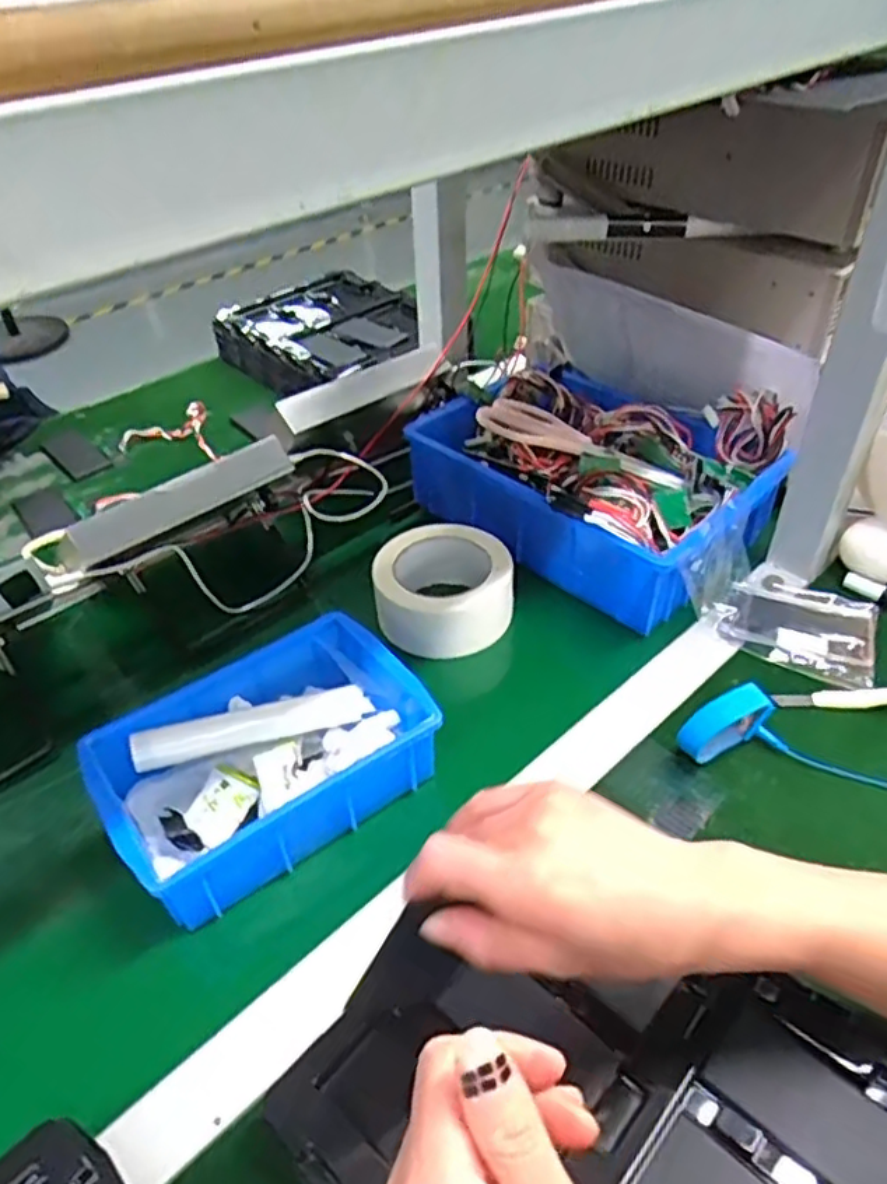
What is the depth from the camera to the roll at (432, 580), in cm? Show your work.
Opposite edges: (372, 591), (513, 591)
Real size parallel to the image plane: about 11.5 cm
Size in the image = 513 - 372 = 141 px
Focal length: about 790 px
Distance from the camera = focal length * real size / size in the image = 790 * 11.5 / 141 = 64.4 cm
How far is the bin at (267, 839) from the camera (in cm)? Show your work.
Opposite edges: (116, 854), (408, 669)
Real size parallel to the image plane: about 22.8 cm
Size in the image = sqrt((408 - 116)^2 + (854 - 669)^2) = 346 px
Distance from the camera = focal length * real size / size in the image = 790 * 22.8 / 346 = 52.1 cm
